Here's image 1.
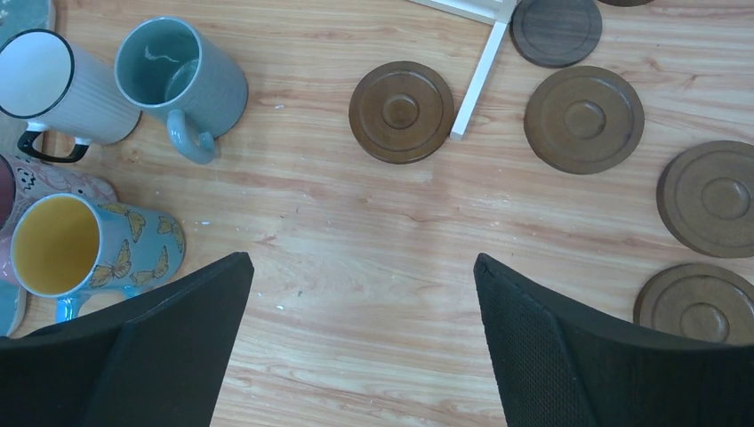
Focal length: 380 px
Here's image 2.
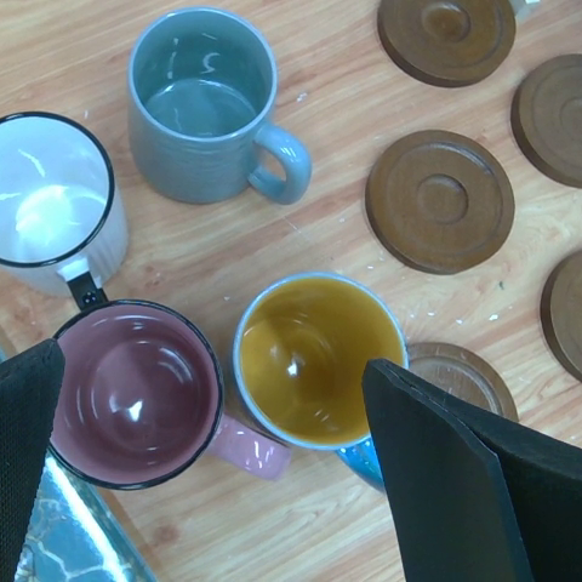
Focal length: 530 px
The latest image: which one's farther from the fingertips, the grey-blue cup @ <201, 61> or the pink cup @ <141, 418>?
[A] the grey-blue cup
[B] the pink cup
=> A
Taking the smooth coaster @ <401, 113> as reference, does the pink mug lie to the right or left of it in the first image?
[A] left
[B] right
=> A
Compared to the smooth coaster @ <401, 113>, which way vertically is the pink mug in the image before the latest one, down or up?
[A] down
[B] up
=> A
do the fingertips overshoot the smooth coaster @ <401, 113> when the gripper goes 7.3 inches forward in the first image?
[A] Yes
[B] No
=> B
